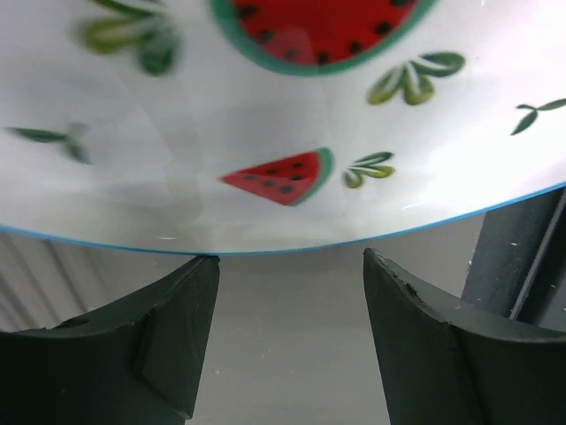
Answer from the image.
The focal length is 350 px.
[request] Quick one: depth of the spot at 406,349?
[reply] The z-distance from the camera to the spot at 406,349 is 0.09 m.
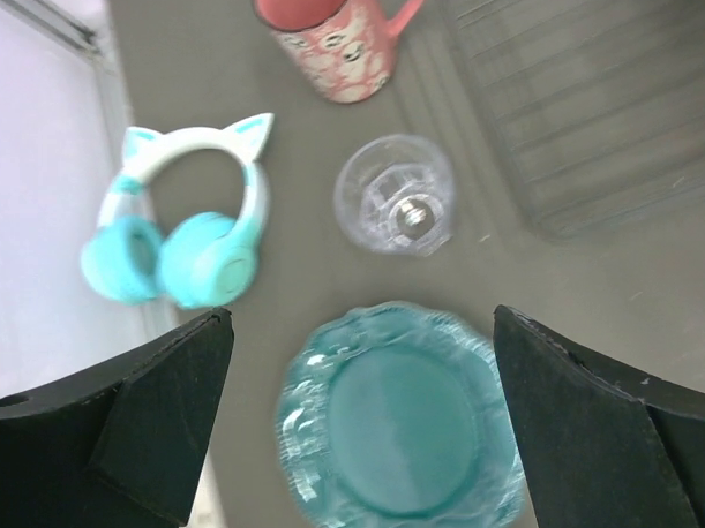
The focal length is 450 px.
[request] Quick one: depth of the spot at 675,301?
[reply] The z-distance from the camera to the spot at 675,301 is 0.33 m.
